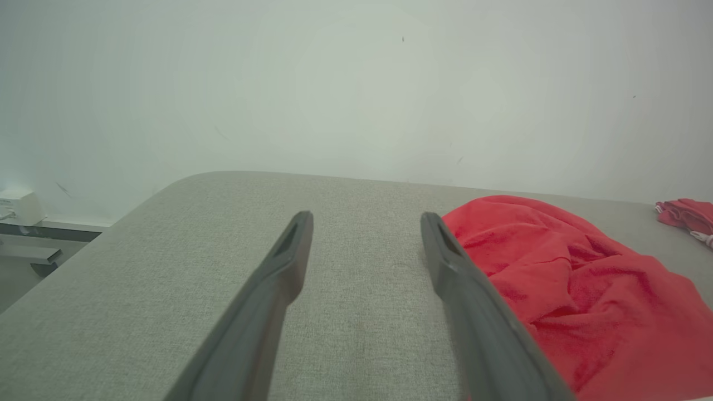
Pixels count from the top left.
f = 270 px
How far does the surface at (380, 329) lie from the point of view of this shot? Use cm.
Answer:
Looks like 22.6 centimeters.
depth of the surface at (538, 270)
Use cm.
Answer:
Roughly 23.3 centimeters from the viewpoint.
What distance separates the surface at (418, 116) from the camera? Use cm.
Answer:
The camera is 61.7 centimeters from the surface at (418, 116).
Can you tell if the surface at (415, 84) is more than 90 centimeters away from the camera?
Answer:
nope
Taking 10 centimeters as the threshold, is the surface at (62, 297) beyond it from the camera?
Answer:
yep
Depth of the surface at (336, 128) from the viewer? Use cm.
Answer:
About 62.6 centimeters.
